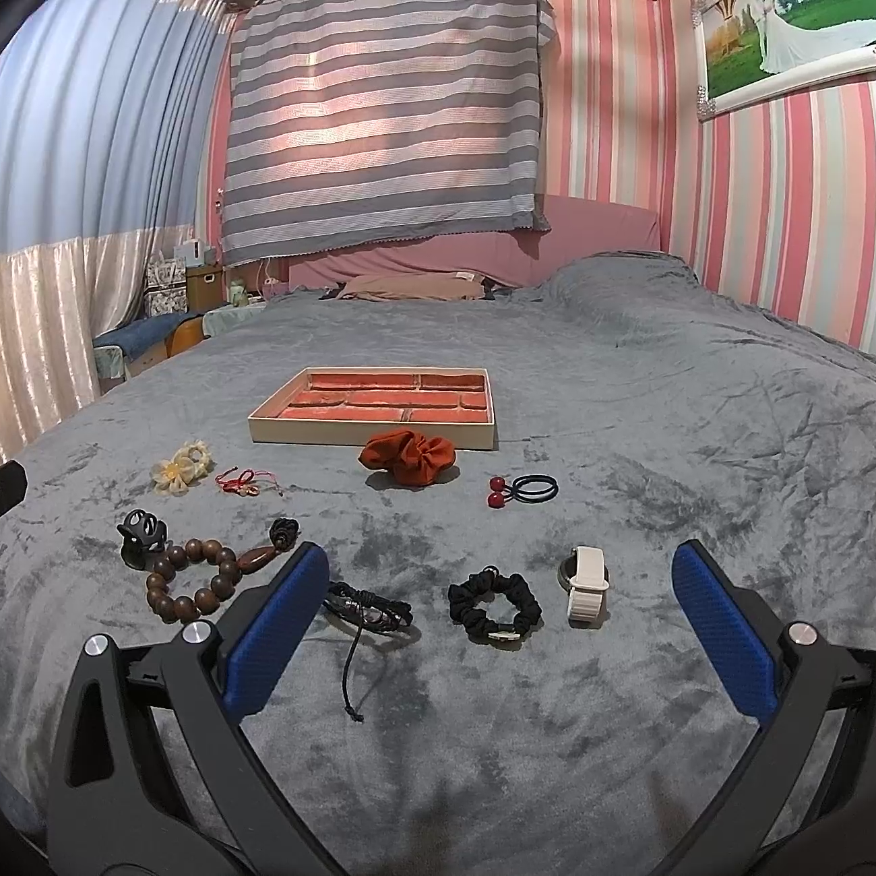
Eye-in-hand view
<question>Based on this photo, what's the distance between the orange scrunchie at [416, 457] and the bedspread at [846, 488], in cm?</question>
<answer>Roughly 49.7 cm in a straight line.</answer>
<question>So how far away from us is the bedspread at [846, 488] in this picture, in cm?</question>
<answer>Maybe 35.5 cm.</answer>
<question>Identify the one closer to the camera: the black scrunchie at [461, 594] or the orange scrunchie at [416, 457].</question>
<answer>The closer one is the black scrunchie.</answer>
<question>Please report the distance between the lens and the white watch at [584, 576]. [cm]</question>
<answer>It's roughly 28.7 cm from the lens.</answer>
